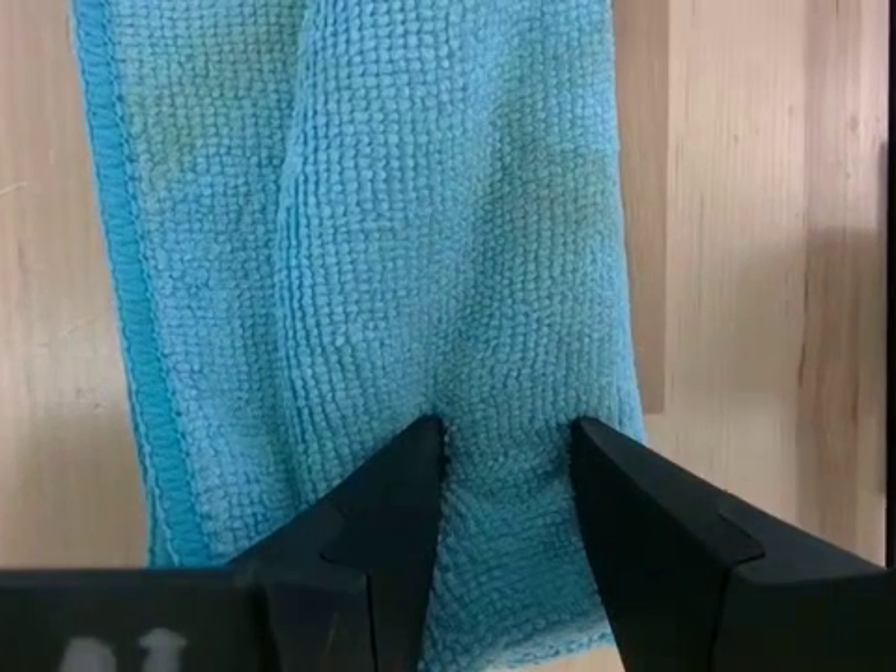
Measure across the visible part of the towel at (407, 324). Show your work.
Physical span ≈ 8.4 cm
Edge pixels: (123, 346), (627, 308)
Span in pixels = √((627 − 123)² + (346 − 308)²) = 505 px
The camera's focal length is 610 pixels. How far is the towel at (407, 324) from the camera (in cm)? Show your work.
Distance from the camera = focal length × physical span / span in pixels = 610 × 8.4 / 505 = 10.1 cm
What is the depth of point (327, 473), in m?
0.099
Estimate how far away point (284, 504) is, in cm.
9.9
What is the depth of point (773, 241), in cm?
11.3
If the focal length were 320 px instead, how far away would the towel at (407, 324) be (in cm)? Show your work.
Distance from the camera = focal length × physical span / span in pixels = 320 × 8.4 / 505 = 5.3 cm
